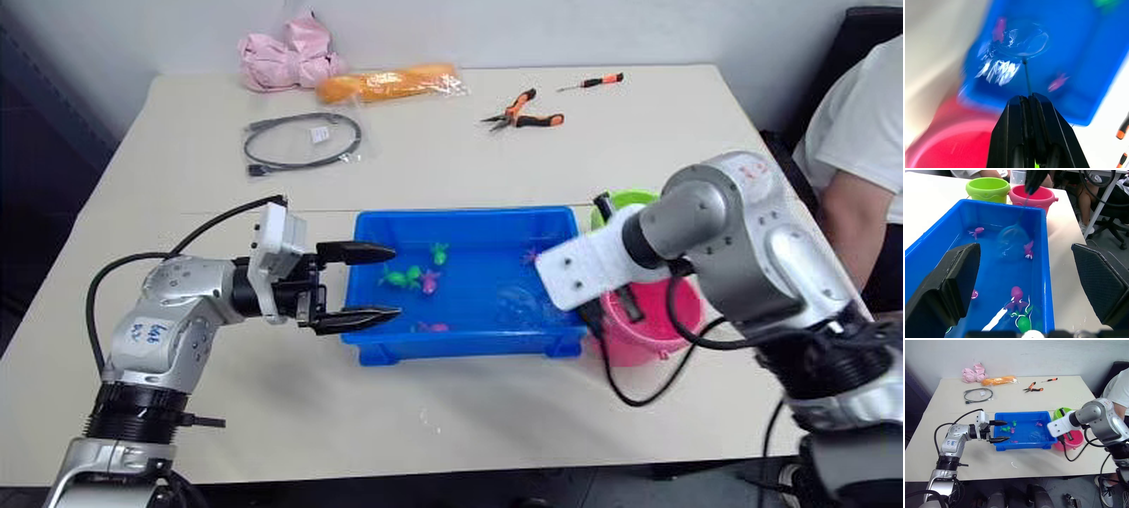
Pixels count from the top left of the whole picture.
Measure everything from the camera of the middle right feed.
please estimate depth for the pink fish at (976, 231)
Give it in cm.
31 cm
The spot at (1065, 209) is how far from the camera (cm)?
47 cm
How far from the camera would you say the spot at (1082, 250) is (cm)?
8 cm
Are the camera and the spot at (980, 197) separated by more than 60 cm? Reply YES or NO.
NO
